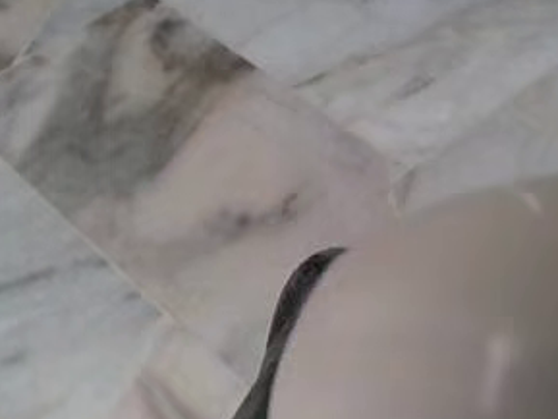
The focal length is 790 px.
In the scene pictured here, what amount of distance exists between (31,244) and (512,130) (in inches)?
23.43

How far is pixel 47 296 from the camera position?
37.33 inches

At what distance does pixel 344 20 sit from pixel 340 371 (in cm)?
106.2

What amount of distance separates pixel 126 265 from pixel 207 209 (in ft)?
0.374

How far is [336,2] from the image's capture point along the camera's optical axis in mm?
1125

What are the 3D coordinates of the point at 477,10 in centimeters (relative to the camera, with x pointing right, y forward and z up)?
(27.3, 107.8, 27.1)

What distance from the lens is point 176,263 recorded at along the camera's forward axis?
937mm

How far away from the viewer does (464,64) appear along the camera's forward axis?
1.025m

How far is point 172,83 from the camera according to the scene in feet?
3.568

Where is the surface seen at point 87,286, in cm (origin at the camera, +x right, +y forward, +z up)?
(-21.6, 94.4, -9.1)

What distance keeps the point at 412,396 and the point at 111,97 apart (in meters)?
1.056

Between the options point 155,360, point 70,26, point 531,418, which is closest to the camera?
point 531,418

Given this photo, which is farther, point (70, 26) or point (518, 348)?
point (70, 26)

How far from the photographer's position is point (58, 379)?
0.890 m

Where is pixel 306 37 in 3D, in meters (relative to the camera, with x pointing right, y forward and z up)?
(0.040, 1.097, 0.230)

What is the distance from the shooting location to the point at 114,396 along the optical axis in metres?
0.866

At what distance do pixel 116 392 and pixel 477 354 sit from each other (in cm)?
83.8

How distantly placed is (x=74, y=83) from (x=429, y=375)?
43.09 inches

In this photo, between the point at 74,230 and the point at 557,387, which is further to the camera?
the point at 74,230

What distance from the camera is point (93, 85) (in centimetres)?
110.9

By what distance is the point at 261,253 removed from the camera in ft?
3.019

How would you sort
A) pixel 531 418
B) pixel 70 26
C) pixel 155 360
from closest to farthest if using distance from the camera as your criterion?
1. pixel 531 418
2. pixel 155 360
3. pixel 70 26

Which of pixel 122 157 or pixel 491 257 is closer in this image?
pixel 491 257
